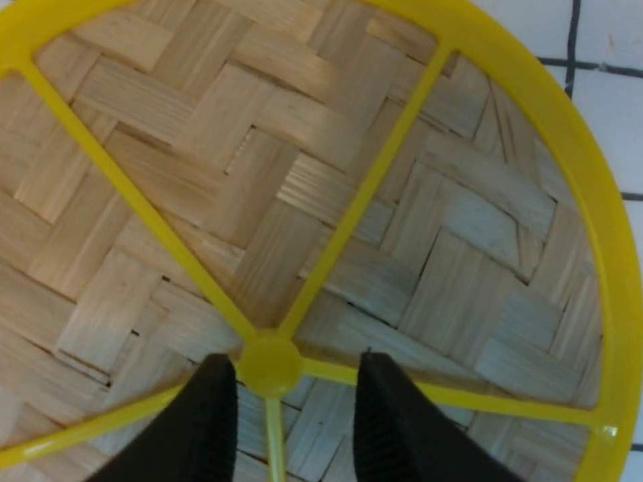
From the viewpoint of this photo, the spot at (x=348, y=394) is 15.1 cm away.
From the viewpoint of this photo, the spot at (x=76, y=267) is 14.5 cm away.
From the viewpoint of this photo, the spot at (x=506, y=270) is 16.3 cm away.
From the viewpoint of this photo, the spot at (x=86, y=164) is 14.7 cm away.
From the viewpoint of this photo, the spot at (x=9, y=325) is 14.5 cm away.
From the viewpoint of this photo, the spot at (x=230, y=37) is 15.6 cm away.
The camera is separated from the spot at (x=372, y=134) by 15.8 cm.
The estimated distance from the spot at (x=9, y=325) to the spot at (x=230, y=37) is 9.1 cm.
